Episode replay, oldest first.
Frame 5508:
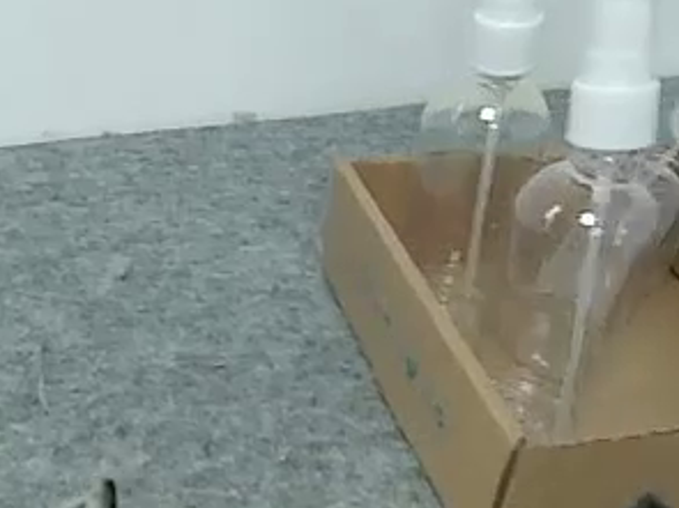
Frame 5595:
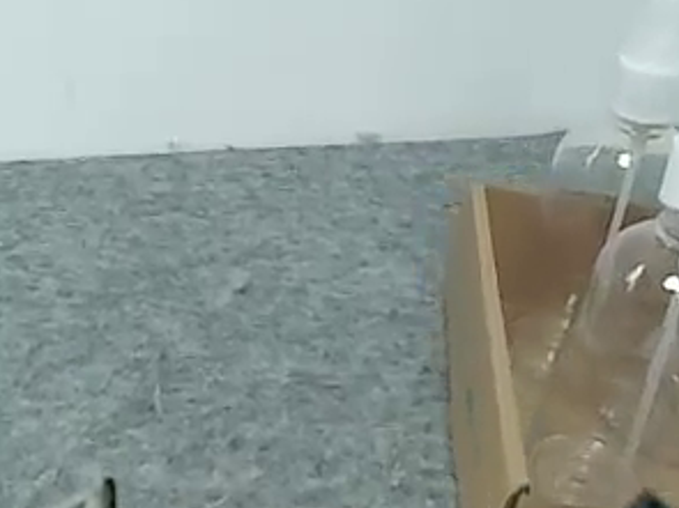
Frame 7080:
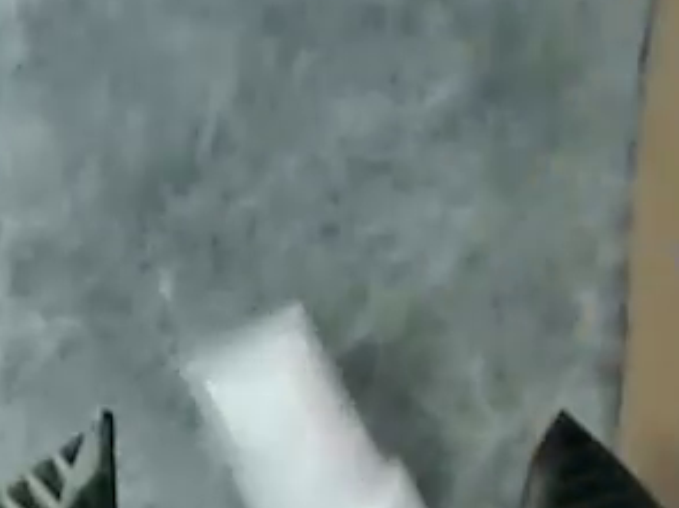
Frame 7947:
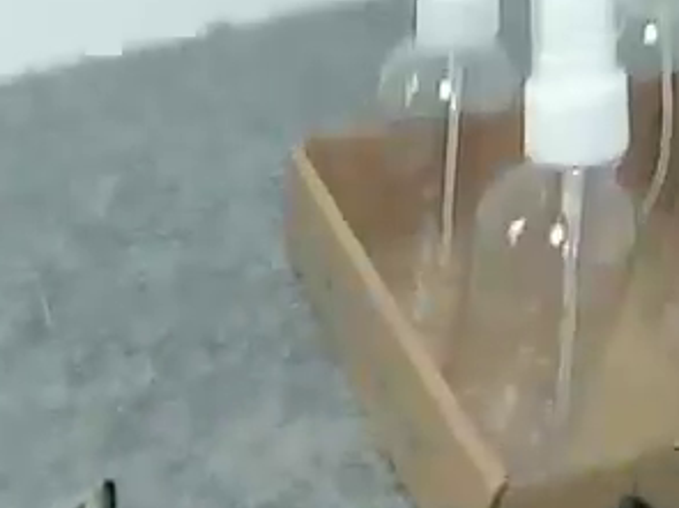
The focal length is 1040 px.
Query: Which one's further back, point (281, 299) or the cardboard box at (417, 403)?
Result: point (281, 299)
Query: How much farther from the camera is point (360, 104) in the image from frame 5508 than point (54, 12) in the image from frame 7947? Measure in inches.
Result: 3.5 in
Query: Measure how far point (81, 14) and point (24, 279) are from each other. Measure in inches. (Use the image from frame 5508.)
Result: 6.3 in
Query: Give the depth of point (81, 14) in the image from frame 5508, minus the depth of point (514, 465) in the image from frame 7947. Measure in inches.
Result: 8.3 in
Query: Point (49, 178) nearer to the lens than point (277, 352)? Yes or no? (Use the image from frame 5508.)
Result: no
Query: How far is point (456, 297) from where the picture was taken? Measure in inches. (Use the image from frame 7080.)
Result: 5.9 in
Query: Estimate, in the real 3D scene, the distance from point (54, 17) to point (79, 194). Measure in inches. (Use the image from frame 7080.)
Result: 0.9 in
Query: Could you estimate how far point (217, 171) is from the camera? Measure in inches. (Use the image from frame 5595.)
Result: 20.8 in
